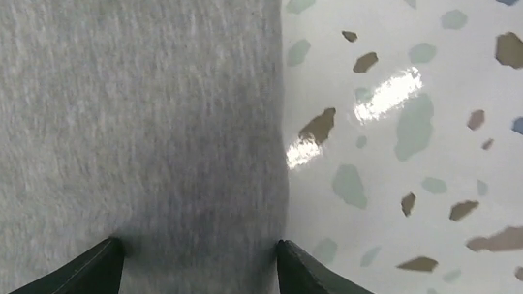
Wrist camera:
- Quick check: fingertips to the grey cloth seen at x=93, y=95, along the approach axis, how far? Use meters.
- Roughly 0.032m.
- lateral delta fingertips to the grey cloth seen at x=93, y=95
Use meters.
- Left: 0.036m.
